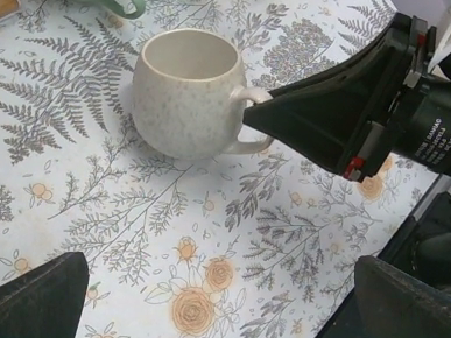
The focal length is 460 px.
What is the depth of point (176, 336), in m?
0.390
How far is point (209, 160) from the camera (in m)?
0.440
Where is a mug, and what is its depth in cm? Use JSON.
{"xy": [190, 91], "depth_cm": 32.9}
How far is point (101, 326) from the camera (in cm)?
36.5
